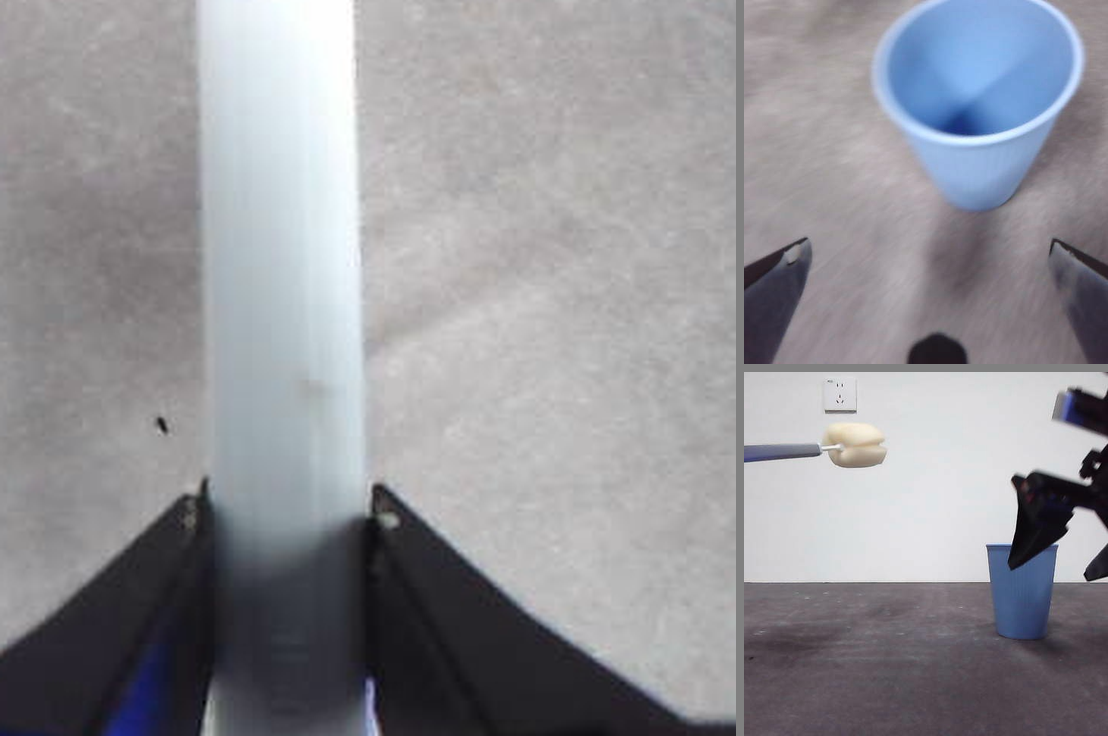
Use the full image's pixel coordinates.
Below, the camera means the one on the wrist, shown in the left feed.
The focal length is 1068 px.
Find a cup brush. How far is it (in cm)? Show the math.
Position in the image: (277, 163)
Edges: (204, 305), (362, 302)
Size in the image = sqrt((362 - 204)^2 + (305 - 302)^2) = 158 px
Physical size: about 1.7 cm
Depth = focal length * physical size / size in the image = 1068 * 1.7 / 158 = 11.5 cm
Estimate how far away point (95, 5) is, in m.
0.351
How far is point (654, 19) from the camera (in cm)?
35.9
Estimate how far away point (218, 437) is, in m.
0.117
